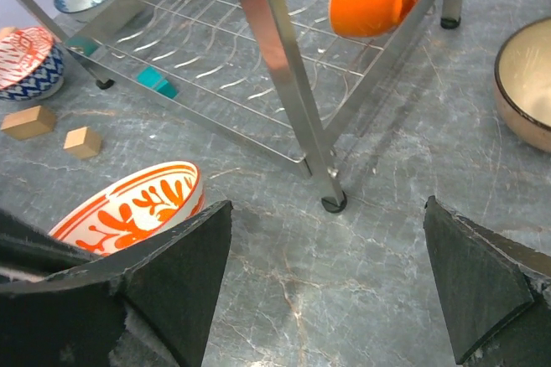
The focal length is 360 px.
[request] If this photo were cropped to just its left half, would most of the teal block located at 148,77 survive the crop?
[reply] yes
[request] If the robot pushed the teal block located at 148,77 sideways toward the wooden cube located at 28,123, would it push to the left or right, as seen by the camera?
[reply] left
